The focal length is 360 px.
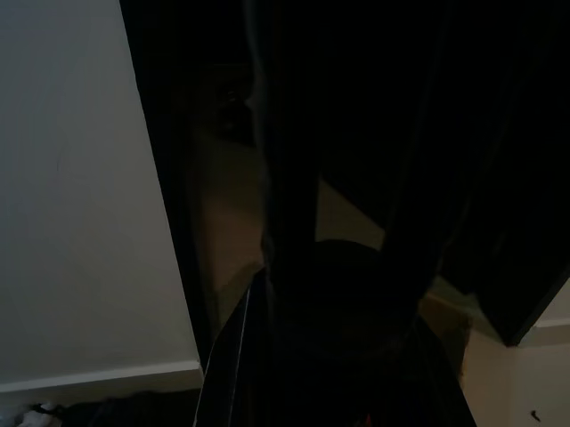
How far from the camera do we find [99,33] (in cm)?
39.7

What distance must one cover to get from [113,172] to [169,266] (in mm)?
195

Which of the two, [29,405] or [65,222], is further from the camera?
[29,405]

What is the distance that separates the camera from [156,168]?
498mm

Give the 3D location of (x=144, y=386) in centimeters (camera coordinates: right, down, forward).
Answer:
(-30.5, 39.3, 79.9)

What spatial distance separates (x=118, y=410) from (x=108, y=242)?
0.45m

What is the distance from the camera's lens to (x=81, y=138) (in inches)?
18.28

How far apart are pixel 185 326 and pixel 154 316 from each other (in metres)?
0.07

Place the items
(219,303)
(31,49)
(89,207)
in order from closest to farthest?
(31,49)
(89,207)
(219,303)

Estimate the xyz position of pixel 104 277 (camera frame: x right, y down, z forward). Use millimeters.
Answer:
(-300, 115, 608)

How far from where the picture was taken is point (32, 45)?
0.40 meters

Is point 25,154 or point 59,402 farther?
point 59,402

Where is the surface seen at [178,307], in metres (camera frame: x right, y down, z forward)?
(-0.197, 0.185, 0.684)

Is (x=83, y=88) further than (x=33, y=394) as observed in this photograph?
No

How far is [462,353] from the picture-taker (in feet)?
2.44

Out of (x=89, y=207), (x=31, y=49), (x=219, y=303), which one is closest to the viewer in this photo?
(x=31, y=49)

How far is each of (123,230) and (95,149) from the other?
14.0 cm

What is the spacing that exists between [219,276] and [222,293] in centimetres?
5.5

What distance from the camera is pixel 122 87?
435 mm

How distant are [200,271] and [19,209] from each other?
0.28 meters

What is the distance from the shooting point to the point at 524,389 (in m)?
0.86

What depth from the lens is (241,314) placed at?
0.250ft

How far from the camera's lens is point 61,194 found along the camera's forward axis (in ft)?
1.66
